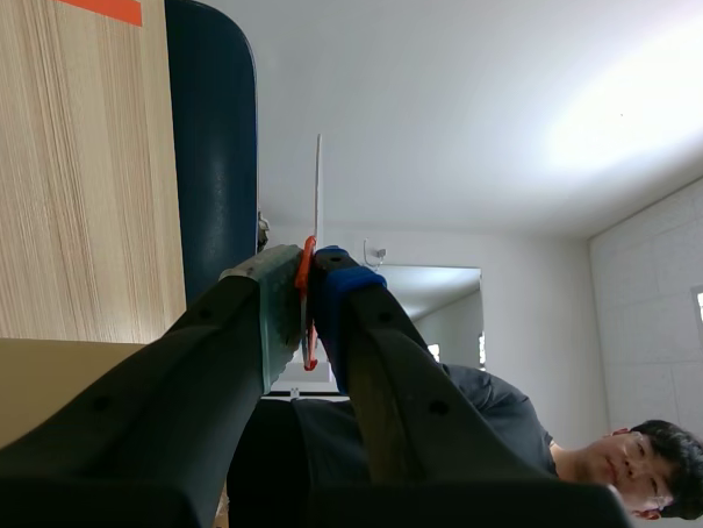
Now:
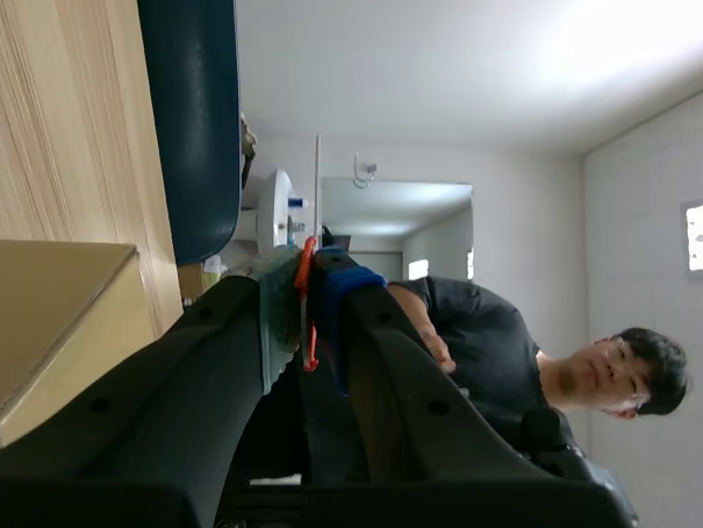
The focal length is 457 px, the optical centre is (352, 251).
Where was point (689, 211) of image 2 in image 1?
[700, 295]
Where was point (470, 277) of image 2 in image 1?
[482, 362]
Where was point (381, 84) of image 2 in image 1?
[390, 174]
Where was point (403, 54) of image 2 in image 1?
[410, 147]
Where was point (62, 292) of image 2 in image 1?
hidden
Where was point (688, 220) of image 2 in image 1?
[700, 304]
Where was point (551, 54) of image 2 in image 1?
[550, 147]
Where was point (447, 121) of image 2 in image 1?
[454, 208]
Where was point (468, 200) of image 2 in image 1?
[477, 284]
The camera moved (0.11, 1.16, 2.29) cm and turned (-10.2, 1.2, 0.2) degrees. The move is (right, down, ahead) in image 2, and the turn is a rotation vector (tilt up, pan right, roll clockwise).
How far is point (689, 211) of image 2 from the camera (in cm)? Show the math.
Match in image 1: (700, 295)
Lens distortion: small
With the camera's turn undone = (700, 295) rotated by (10.2, -1.2, -0.2) degrees = (685, 212)
Disparity in x = 685 - 689 = -4 px, too small to triangulate
Estimated depth ≈ 190.9 cm
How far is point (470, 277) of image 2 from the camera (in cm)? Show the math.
Match in image 1: (482, 362)
Lens distortion: small
With the camera's turn undone = (482, 362) rotated by (10.2, -1.2, -0.2) degrees = (469, 278)
Disparity in x = 469 - 470 = -1 px, too small to triangulate
Estimated depth ≈ 265.8 cm
